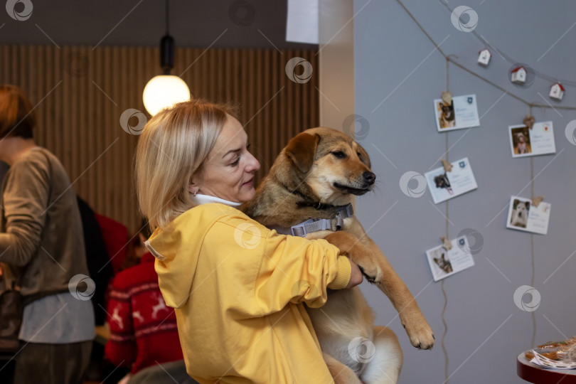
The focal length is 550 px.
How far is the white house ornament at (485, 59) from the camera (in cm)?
264.1
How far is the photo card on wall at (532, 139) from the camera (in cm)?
272.3
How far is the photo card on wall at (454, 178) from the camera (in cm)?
263.5
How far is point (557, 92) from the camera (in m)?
2.711
